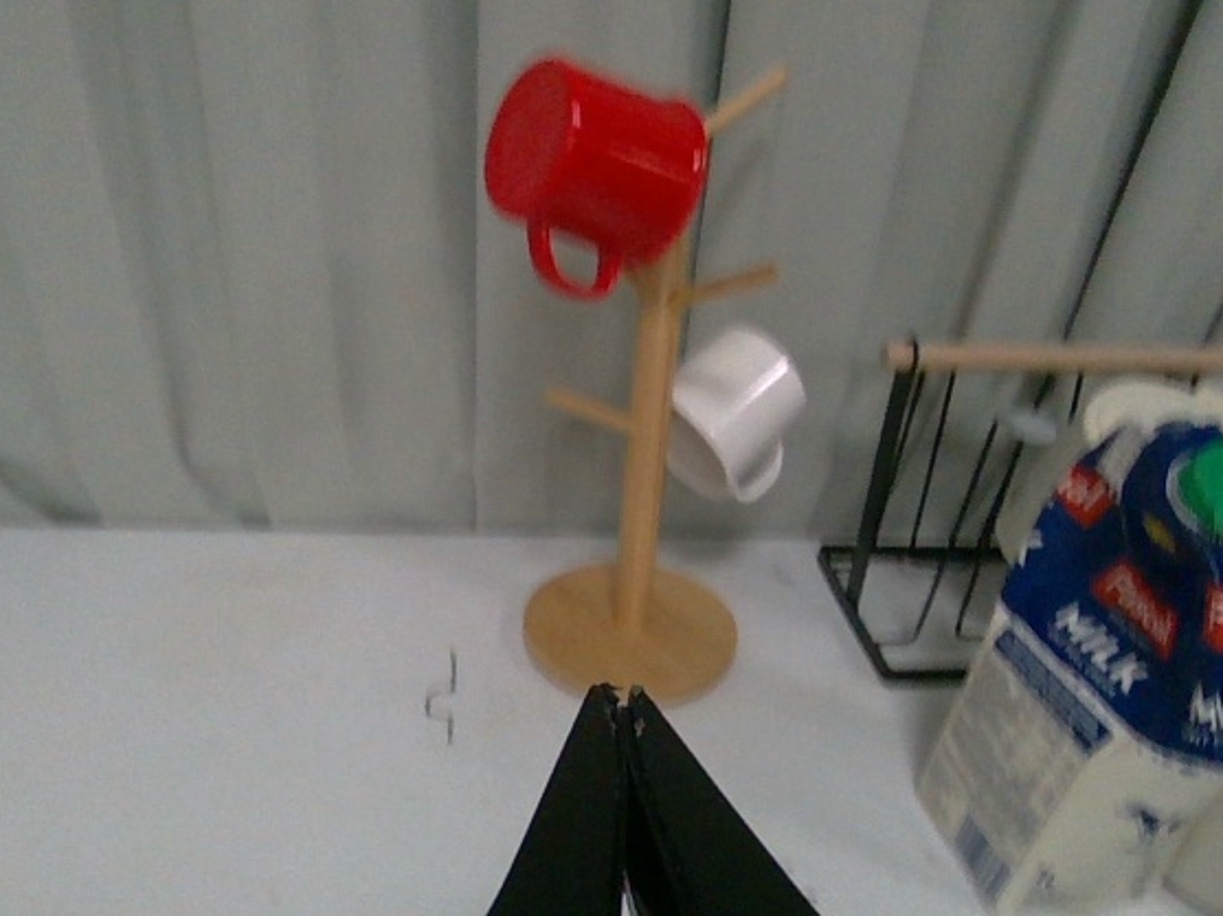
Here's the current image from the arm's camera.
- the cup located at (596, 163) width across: 3.6 inches
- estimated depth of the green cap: 11.2 inches
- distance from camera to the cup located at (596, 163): 13.6 inches
